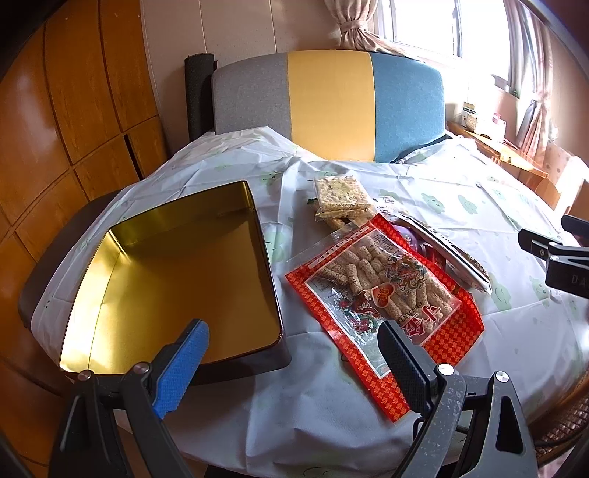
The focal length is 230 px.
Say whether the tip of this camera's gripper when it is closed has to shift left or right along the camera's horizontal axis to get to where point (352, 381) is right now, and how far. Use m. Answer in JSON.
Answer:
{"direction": "right", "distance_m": 0.052}

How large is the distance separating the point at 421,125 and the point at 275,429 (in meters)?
1.17

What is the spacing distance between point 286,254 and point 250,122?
0.89 metres

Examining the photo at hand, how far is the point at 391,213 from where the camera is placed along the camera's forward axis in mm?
308

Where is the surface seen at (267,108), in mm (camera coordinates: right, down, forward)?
(-112, -665, 856)

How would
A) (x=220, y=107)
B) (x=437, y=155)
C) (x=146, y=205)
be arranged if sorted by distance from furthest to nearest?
(x=220, y=107), (x=437, y=155), (x=146, y=205)

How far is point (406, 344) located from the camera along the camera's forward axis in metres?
0.08

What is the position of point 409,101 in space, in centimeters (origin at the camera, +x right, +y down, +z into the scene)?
(52.9, -70.3, 74.5)

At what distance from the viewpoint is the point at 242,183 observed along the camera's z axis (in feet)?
1.10

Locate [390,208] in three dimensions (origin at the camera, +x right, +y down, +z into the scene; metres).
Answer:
(0.148, -0.072, 0.314)

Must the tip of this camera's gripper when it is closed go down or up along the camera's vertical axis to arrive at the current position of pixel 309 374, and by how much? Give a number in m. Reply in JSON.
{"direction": "down", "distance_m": 0.070}

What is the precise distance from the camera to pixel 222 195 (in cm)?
34.2

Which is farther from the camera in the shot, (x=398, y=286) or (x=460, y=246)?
(x=460, y=246)

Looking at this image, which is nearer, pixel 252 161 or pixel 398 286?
pixel 398 286

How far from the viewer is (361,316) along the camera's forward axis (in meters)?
0.22

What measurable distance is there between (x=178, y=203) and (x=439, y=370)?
38.5 centimetres

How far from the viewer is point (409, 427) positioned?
0.13m

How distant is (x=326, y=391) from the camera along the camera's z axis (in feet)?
0.55

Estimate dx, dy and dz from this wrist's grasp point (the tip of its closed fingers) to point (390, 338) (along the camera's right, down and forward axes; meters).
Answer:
(0.044, 0.002, -0.040)

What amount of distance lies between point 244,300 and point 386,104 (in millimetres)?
1014

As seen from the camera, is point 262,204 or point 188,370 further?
point 262,204

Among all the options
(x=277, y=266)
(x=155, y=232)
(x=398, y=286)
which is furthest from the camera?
(x=155, y=232)

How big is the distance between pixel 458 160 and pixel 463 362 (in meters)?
0.86

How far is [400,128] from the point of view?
2.712 feet

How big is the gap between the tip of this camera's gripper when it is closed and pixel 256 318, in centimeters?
10.6

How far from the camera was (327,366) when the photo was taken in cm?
18.3

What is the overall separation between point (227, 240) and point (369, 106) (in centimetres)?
90.5
